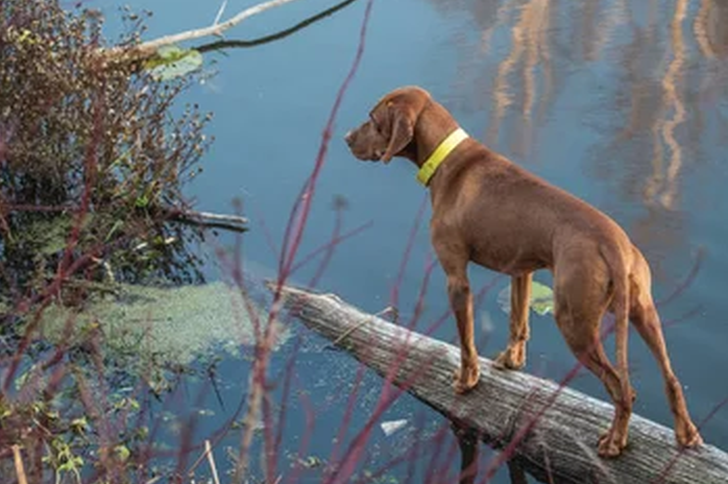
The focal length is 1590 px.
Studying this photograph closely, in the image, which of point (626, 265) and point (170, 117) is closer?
point (626, 265)

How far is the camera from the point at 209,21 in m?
10.7

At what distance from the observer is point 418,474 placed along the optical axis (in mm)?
6154

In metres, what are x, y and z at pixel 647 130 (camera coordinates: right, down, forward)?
(1.65, -0.65, 9.25)

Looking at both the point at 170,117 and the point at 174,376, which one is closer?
the point at 174,376

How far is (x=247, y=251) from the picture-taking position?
8.02m

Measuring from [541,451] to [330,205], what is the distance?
313cm

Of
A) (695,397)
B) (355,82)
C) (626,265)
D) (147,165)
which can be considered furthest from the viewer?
(355,82)

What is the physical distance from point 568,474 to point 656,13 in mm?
5763

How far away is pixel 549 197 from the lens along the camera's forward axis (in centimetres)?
537

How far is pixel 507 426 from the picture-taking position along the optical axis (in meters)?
5.80

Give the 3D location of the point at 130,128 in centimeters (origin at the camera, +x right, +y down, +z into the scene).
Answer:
(-113, -55, 770)

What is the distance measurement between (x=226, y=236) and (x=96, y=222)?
712 millimetres

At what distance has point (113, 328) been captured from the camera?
704 cm

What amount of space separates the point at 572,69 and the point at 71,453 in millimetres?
5230

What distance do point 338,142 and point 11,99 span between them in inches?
88.2

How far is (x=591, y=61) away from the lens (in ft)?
34.0

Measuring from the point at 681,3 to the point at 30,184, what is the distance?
4.99 m

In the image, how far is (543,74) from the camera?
10.2 meters

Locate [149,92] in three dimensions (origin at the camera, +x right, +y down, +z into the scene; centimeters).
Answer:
(-109, -75, 804)

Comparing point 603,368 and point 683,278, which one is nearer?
point 603,368

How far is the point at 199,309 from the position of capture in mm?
7352

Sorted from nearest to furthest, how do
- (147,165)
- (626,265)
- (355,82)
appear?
(626,265)
(147,165)
(355,82)
